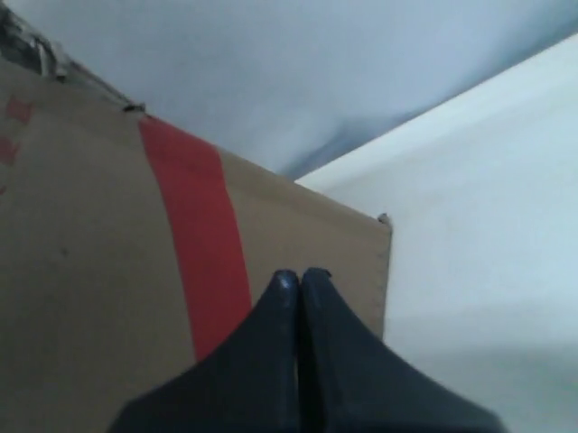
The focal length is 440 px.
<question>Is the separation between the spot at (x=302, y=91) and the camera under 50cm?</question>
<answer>yes</answer>
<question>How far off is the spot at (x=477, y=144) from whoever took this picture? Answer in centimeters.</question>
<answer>22.0cm</answer>
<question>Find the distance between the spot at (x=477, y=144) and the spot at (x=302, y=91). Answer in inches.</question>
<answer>3.7in</answer>
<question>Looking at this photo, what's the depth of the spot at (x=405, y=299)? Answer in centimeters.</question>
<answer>22.2cm</answer>
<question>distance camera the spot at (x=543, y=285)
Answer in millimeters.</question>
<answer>180mm</answer>
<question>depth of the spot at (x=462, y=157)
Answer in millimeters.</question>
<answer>224mm</answer>
